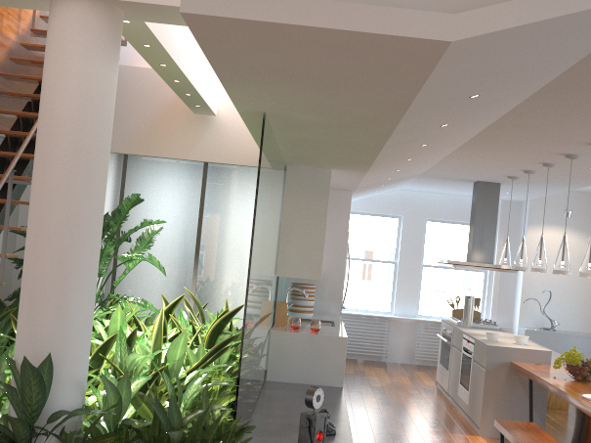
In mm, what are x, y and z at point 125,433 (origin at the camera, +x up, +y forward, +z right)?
(-990, 4102, -790)

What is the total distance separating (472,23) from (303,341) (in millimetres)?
5114

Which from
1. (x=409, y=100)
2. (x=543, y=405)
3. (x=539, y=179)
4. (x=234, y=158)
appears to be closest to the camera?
(x=409, y=100)

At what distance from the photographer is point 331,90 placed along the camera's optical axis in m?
3.87

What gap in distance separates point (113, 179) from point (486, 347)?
12.5 ft

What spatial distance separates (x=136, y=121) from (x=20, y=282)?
1832 millimetres

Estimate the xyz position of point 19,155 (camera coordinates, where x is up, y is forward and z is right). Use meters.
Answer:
(0.38, 5.23, -1.61)

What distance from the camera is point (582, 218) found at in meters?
12.1

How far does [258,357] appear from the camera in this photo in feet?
20.4

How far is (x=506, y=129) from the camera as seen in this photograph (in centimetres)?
605

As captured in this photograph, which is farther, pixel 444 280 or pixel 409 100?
pixel 444 280

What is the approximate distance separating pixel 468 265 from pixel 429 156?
2516 millimetres

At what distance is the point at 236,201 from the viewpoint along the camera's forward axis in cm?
830

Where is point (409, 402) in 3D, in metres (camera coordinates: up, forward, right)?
(-1.95, 9.26, 1.23)

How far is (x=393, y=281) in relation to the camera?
12.7 metres

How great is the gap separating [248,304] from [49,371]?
1.26m

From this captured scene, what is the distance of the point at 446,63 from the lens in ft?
10.3

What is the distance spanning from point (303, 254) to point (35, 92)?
2.54 m

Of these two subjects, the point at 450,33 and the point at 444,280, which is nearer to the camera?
the point at 450,33

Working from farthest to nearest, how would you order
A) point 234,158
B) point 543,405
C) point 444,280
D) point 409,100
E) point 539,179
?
1. point 444,280
2. point 539,179
3. point 234,158
4. point 543,405
5. point 409,100

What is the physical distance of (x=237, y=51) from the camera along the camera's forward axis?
3.28 metres

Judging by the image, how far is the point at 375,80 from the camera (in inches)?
140

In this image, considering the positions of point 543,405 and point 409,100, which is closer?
point 409,100
